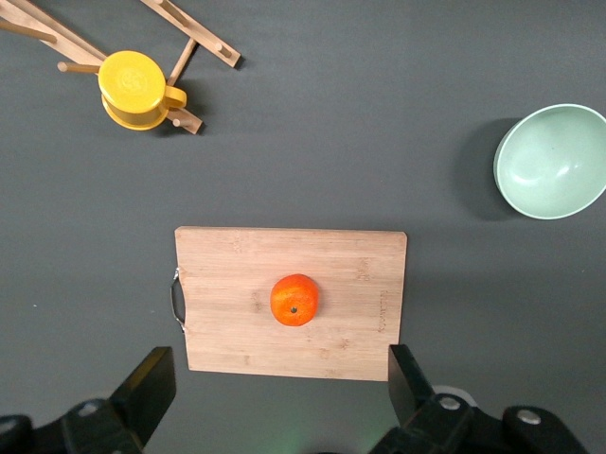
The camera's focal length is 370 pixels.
Question: Is it an upward or downward move in the gripper's image to point at the yellow lid? Use a full sentence.
Answer: To point right at the yellow lid, the image-frame shift for the gripper is up.

Question: Measure the gap from the fingertips to the wooden cutting board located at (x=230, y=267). Round it. Use a full sentence.
Answer: The distance from the fingertips to the wooden cutting board is 39 cm.

Question: Estimate how far the yellow lid sits to the left or right of the gripper tips. Round it. Use a full sentence.
Answer: In the left-right direction, the yellow lid is displaced from the claw by 18 cm left.

Question: how far forward must the claw go to be level with the yellow lid
Round it. Use a full sentence.
Answer: The approach depth from the fingertips to the yellow lid is about 25 cm.

